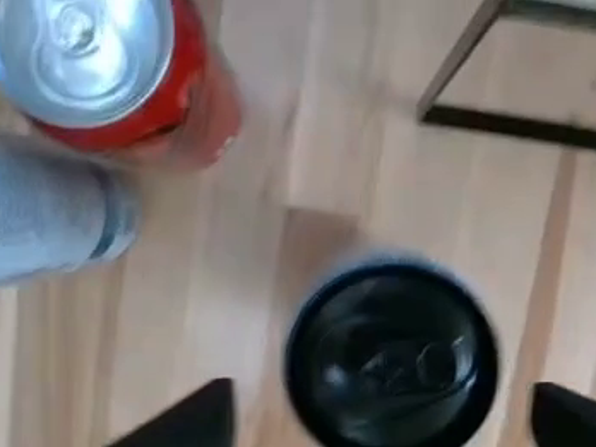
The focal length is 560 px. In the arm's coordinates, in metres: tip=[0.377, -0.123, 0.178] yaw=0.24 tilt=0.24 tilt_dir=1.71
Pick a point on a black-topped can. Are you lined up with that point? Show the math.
Black-topped can: at (393, 346)
Where the gripper would land: (384, 367)
Offset right in the image: about 0.002 m
Offset up in the image: about 0.006 m
Image right, in the arm's axes = (cos(yaw), sin(yaw)) = (cos(0.24), sin(0.24)) = (0.971, 0.238)
Image up, in the arm's axes = (-sin(yaw), cos(yaw)) = (-0.238, 0.971)
Move = offset right * image right + offset up * image up = 0.002 * (0.971, 0.238) + 0.006 * (-0.238, 0.971) = (0.001, 0.006) m
Target = tip + move = (0.377, -0.123) + (0.001, 0.006) = (0.378, -0.117) m
Distance to move = sqrt(0.001^2 + 0.006^2) = 0.006 m
Lined up (within 0.02 m)? 0.006 < 0.02, so yes
